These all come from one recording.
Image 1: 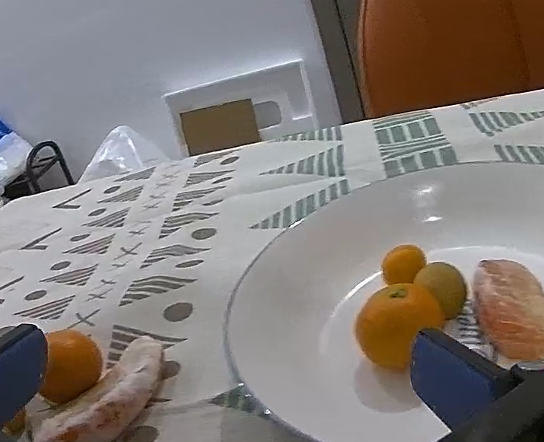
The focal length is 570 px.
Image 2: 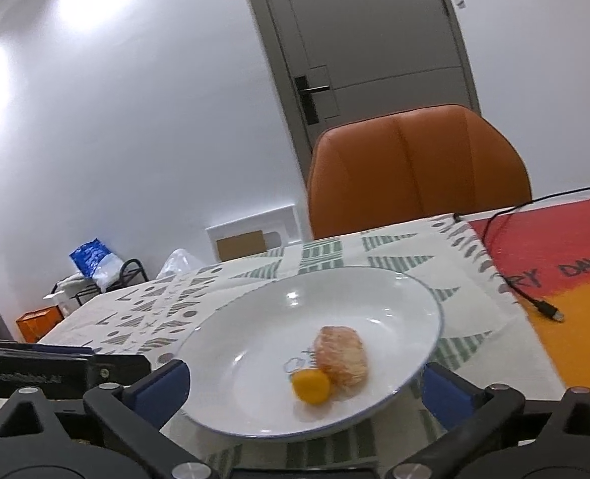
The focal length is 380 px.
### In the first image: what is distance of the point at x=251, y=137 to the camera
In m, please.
1.765

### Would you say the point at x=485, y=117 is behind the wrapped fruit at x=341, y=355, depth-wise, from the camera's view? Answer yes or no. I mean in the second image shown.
Yes

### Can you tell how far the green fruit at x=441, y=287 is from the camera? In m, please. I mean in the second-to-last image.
0.247

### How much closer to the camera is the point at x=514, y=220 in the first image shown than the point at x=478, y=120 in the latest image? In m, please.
0.436

